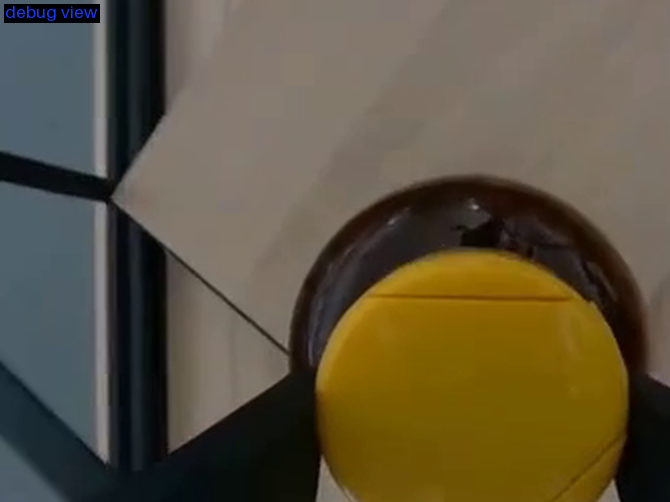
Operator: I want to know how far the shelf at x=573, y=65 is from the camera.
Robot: 222mm
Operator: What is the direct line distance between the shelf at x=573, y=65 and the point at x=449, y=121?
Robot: 47mm
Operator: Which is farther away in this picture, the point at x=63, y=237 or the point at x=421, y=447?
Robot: The point at x=63, y=237
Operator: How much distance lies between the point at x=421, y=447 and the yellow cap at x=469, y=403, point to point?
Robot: 10mm
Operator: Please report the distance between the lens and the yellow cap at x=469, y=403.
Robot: 88mm
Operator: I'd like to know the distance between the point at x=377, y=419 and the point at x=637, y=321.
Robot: 50mm
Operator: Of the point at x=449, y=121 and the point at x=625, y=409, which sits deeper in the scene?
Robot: The point at x=449, y=121
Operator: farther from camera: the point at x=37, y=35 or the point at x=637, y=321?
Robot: The point at x=37, y=35
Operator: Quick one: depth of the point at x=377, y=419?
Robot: 91mm
